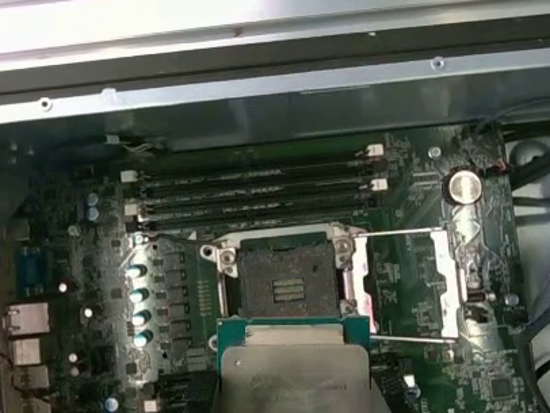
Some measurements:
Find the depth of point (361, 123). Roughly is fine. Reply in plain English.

It's 0.31 meters away.

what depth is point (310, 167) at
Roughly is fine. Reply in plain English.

Maybe 0.33 meters.

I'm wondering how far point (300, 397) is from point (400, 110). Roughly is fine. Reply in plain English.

Roughly 0.18 meters in a straight line.

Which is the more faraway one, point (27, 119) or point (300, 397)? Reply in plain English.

It would be point (27, 119).

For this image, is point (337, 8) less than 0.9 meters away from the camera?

yes

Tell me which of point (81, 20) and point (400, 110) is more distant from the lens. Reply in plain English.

Point (81, 20), it's more distant.

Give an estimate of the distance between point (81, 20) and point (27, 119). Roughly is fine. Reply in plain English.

It comes to 0.21 meters.

